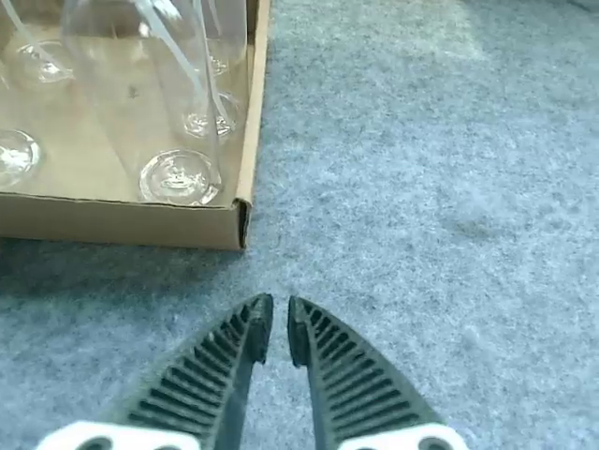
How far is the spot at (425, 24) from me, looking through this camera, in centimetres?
Roughly 28.9 centimetres.
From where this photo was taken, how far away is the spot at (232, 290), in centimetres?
Roughly 18.0 centimetres.
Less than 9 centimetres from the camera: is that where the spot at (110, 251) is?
No.
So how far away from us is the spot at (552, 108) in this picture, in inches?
Roughly 10.2 inches.
